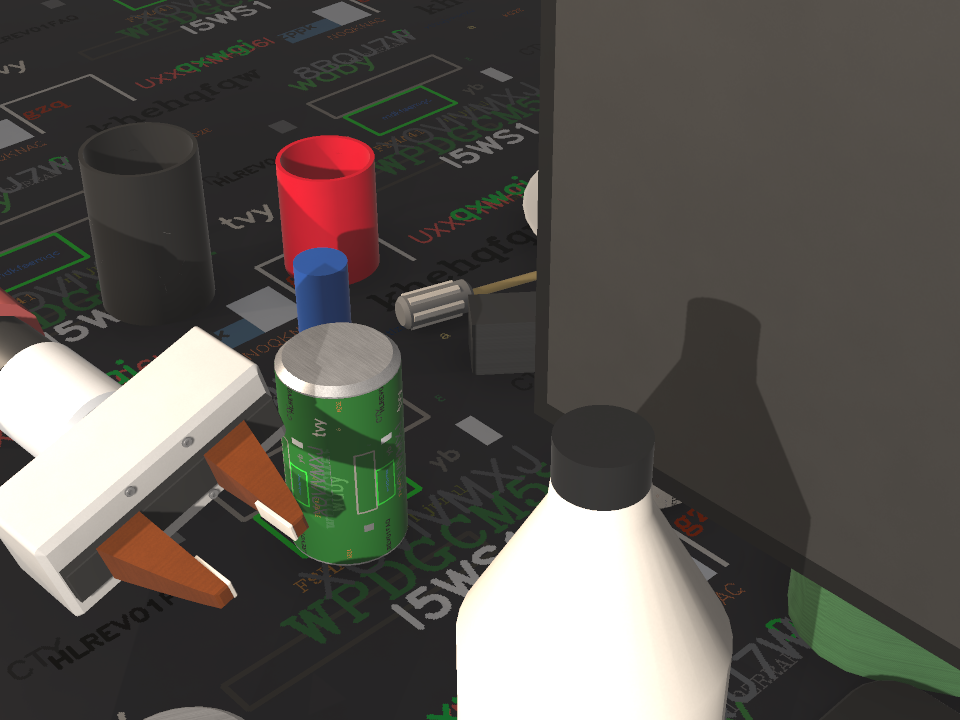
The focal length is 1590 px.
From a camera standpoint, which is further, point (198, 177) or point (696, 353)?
point (198, 177)

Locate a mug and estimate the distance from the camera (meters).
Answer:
(148, 222), 1.025 meters

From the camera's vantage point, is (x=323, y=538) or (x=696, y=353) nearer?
(x=696, y=353)

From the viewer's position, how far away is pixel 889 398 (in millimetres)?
603

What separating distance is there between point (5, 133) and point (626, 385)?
76.7 centimetres

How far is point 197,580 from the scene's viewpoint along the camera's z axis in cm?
68.3

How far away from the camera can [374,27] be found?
147.3cm

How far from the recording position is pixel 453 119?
1.32 metres

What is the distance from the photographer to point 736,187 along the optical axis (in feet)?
2.02

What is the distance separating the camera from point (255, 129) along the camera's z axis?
1.30 m

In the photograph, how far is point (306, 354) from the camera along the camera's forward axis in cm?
82.7

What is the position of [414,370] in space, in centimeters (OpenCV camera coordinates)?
(-4.2, 0.7, 102.5)

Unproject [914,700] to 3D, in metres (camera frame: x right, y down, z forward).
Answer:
(0.212, 0.166, 0.778)

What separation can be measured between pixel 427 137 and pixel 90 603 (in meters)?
0.66

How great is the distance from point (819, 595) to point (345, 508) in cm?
24.9

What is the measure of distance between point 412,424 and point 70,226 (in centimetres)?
35.7

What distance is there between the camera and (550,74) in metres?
0.67

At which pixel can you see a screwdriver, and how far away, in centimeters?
(445, 300), 105.8 centimeters
